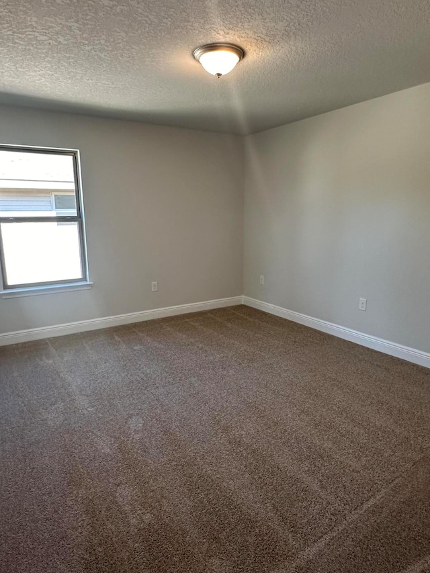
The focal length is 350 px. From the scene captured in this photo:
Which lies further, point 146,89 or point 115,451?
point 146,89

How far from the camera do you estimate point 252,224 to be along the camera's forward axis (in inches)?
193

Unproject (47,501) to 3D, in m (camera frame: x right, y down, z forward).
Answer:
(-0.80, 1.03, 1.70)

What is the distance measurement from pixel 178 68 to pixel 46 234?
2.27 meters

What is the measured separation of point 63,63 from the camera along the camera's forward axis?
235 centimetres

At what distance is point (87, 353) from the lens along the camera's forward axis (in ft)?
11.4

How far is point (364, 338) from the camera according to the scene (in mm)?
3609

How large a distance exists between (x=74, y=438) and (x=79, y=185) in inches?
107

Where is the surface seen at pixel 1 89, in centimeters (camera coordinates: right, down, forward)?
(-173, -160, 287)

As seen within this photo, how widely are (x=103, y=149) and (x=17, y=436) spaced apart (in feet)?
9.67

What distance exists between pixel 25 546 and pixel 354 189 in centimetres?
362

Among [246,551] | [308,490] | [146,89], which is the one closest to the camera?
[246,551]

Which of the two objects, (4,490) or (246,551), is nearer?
(246,551)

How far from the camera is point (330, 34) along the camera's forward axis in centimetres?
200

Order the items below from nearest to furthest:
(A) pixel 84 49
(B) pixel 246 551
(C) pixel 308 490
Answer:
(B) pixel 246 551
(C) pixel 308 490
(A) pixel 84 49

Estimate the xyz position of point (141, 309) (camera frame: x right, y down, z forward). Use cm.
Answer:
(-92, 29, 443)

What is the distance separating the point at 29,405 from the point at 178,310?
7.75ft

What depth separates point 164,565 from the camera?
4.56ft

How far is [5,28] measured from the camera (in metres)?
1.88

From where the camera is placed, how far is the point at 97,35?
1.98 m

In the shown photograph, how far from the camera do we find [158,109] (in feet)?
11.5

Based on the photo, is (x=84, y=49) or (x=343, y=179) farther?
(x=343, y=179)

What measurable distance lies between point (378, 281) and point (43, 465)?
122 inches
